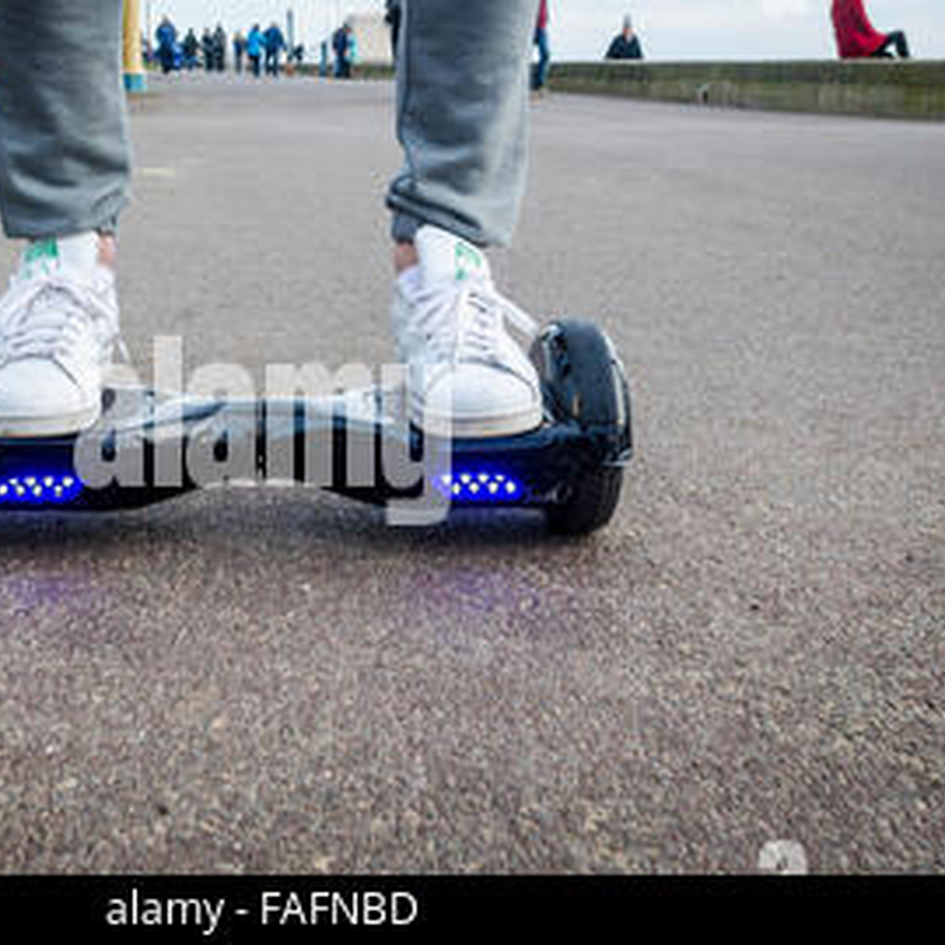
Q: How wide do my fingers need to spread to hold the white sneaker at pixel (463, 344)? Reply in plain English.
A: Just about 107 mm.
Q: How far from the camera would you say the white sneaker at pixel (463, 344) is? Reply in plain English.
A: It's roughly 1219 mm from the lens.
